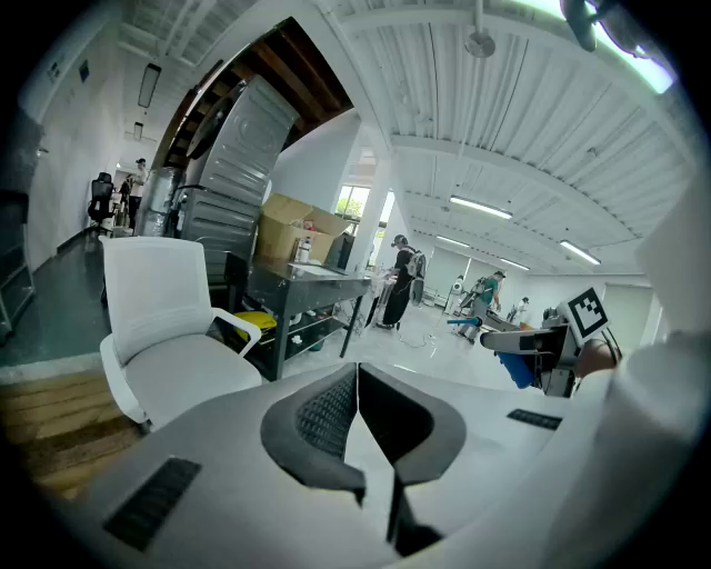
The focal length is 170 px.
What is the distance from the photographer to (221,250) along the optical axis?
0.973 metres

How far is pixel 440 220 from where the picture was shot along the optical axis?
4.672 m

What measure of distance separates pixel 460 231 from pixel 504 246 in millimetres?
1537

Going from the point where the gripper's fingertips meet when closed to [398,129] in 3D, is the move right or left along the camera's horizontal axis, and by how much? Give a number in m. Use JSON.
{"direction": "right", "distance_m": 0.635}

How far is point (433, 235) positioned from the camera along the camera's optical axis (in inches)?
193.21

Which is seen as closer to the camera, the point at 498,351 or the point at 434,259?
the point at 498,351

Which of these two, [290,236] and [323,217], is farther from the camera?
[323,217]

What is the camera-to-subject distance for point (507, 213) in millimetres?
2464

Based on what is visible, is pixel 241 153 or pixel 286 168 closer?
pixel 241 153

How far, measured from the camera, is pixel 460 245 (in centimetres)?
463.5

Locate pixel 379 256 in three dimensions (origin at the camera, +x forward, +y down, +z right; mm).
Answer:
(4262, -701, 582)

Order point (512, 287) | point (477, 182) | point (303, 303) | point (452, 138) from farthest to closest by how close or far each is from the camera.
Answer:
point (512, 287), point (477, 182), point (452, 138), point (303, 303)

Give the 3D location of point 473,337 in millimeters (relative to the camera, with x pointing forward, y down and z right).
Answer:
(3398, 1279, 2763)

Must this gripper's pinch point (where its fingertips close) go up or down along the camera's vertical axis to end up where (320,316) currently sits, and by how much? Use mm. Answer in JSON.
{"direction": "down", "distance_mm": 286}

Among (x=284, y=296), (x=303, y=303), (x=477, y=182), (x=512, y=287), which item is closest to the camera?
(x=284, y=296)

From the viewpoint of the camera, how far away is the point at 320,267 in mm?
1424

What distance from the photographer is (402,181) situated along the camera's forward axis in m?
3.642

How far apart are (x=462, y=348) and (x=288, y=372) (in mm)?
3301

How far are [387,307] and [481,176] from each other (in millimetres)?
2961

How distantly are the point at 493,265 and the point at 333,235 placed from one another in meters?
5.266

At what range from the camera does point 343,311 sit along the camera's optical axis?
7.379 ft

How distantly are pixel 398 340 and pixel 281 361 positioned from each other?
2.203 m

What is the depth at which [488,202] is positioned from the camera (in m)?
2.987

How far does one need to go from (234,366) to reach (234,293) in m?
0.434

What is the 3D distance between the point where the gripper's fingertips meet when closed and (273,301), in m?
0.671

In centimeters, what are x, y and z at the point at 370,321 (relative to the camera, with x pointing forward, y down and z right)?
(248.4, 58.1, 20.6)

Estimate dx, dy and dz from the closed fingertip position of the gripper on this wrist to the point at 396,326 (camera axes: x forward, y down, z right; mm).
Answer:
(3003, 771, 744)
